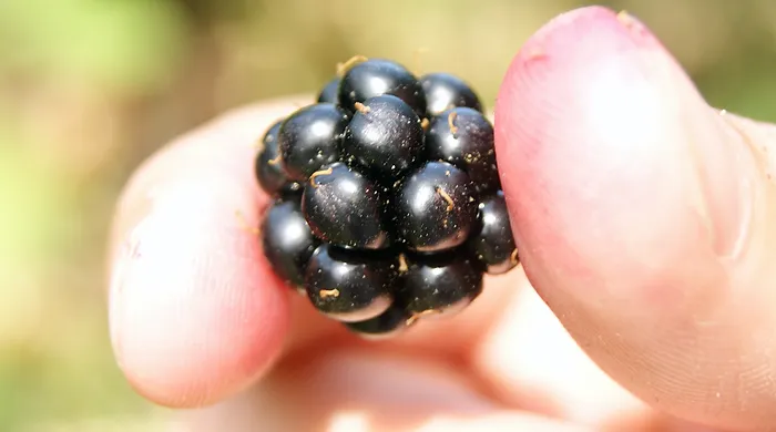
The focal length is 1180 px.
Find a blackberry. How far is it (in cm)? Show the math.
Pixel: (385, 198)
Opposite edges: (371, 59), (398, 333)
Apparent size = √((398 − 371)² + (333 − 59)²) = 275 px
True size ≈ 1.9 cm
Distance from the camera = focal length × true size ÷ apparent size = 1180 × 1.9 ÷ 275 = 8.2 cm
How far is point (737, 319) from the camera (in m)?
0.072
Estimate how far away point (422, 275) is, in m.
0.082
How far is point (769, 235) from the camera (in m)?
0.072
